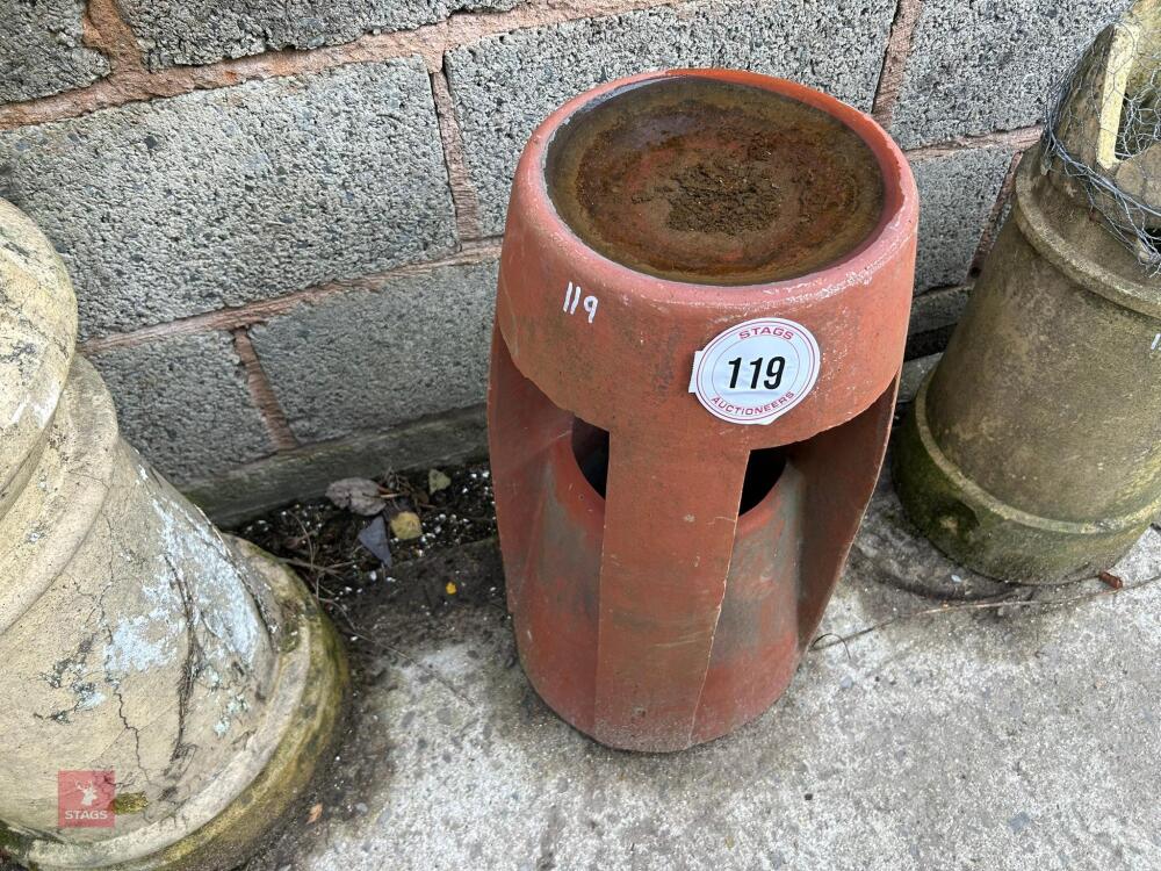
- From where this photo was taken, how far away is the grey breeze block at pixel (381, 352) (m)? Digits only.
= 1.138
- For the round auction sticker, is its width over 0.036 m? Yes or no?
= yes
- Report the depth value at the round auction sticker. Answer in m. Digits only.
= 0.682
